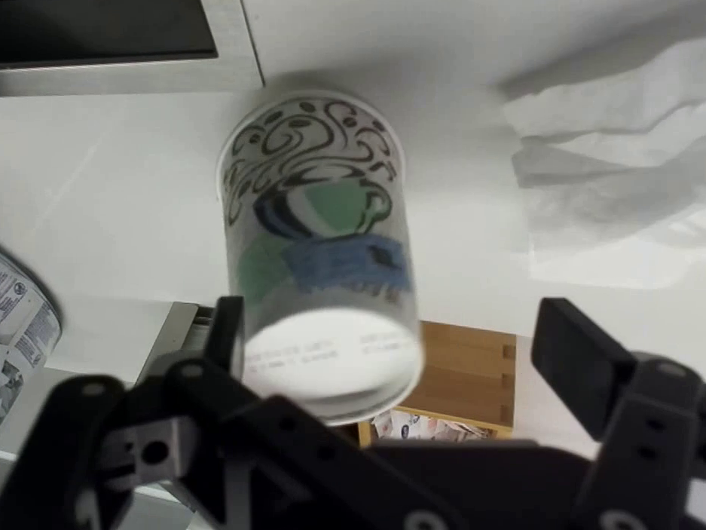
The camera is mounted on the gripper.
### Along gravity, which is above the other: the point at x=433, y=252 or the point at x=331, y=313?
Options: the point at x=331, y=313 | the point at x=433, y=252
the point at x=331, y=313

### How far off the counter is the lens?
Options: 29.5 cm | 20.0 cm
20.0 cm

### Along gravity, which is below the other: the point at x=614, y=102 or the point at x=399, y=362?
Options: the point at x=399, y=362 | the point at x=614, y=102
the point at x=614, y=102

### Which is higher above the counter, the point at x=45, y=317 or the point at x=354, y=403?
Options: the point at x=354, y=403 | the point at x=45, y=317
the point at x=354, y=403

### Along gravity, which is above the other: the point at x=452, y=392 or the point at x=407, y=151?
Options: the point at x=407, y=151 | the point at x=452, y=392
the point at x=452, y=392

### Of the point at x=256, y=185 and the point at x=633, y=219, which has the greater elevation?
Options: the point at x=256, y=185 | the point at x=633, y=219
the point at x=256, y=185

